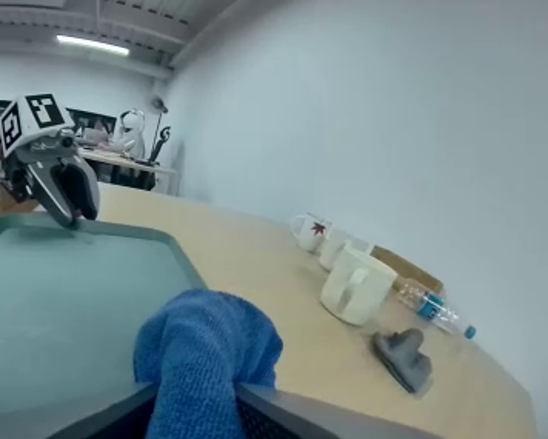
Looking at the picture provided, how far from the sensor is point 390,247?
87.5 cm

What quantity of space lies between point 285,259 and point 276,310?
0.222 metres

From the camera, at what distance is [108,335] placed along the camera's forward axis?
0.120 meters

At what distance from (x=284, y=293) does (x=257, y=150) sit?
57.32 inches

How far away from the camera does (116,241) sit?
26.2cm

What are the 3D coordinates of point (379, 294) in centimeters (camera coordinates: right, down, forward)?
(14.5, 9.4, 30.6)

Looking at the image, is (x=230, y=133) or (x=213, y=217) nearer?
(x=213, y=217)

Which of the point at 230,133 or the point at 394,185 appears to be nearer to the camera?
the point at 394,185

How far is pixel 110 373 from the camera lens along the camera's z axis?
3.71 inches

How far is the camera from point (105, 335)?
118 mm

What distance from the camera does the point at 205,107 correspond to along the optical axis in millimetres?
2437

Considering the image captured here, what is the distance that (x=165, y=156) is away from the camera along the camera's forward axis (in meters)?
3.103

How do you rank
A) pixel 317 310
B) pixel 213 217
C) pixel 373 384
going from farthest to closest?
1. pixel 213 217
2. pixel 317 310
3. pixel 373 384

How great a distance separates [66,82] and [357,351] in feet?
17.959

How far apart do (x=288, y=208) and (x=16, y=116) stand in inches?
48.34

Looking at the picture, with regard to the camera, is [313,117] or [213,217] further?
[313,117]

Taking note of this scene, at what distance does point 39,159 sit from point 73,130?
2.92 inches

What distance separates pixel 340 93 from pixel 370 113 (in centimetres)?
23.1

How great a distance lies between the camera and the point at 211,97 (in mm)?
2364

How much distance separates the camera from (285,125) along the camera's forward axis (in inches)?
58.41

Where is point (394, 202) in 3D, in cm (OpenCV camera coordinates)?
(45.7, -7.4, 90.4)

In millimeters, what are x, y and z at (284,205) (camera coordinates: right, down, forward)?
(57, -79, 1368)

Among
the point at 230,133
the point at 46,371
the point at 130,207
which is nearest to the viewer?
the point at 46,371
